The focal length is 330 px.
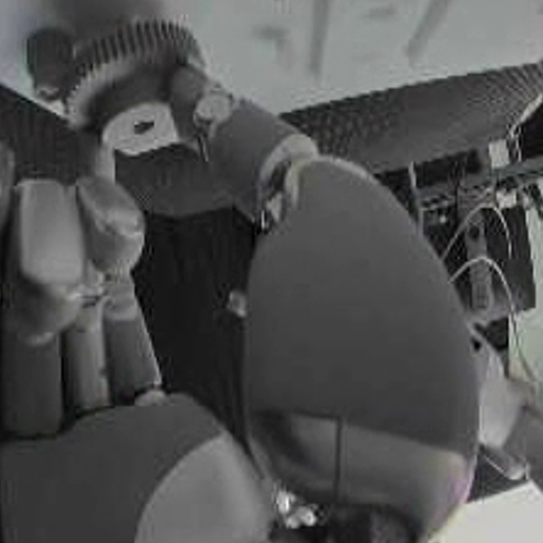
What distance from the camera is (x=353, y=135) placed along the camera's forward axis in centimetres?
37.1

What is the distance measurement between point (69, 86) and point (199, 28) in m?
0.07

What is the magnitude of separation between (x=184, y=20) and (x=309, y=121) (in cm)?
19.0

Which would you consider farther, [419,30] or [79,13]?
[419,30]

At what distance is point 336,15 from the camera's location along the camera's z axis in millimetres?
134

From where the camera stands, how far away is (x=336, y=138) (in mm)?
364

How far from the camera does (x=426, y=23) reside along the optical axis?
15.5cm

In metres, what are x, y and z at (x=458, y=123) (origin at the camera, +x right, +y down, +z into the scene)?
(0.254, -0.140, 0.396)

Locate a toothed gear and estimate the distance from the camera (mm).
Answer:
(138, 81), 100 mm

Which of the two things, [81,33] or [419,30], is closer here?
[81,33]

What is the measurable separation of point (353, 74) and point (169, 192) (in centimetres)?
32.2

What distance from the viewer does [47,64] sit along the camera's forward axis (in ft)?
0.32

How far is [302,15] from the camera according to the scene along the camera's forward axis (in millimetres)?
140

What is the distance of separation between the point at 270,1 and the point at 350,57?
0.07 metres

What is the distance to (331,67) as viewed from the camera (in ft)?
0.61

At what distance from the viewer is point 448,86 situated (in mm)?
270

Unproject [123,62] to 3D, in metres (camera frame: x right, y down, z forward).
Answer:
(-0.047, -0.056, 0.093)
